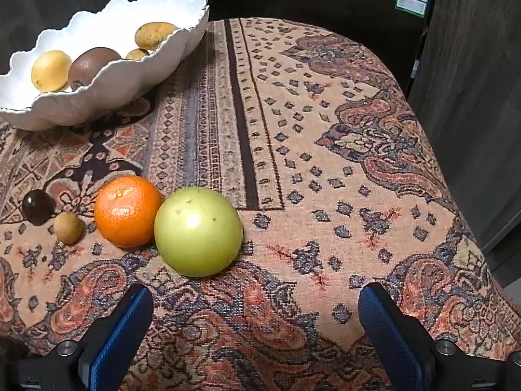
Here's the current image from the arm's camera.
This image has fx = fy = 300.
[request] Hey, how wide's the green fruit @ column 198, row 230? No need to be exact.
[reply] 5 cm.
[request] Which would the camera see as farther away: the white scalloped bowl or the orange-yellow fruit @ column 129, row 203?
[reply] The white scalloped bowl.
